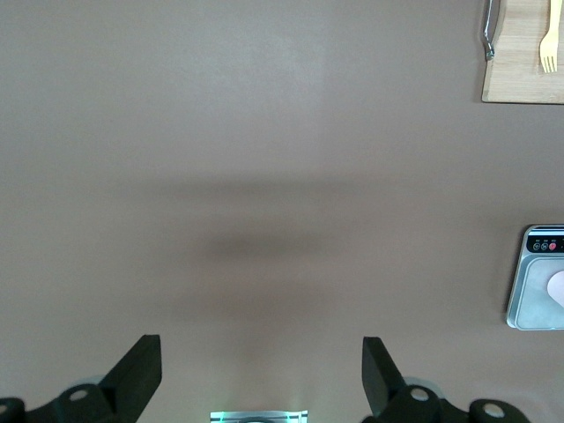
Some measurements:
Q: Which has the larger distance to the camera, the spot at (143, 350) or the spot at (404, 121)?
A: That would be the spot at (404, 121).
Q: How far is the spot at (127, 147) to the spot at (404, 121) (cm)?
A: Somewhere around 43.1 cm.
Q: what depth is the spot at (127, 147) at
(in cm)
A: Maybe 51.8 cm.
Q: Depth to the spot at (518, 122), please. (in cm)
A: It's 54.5 cm away.
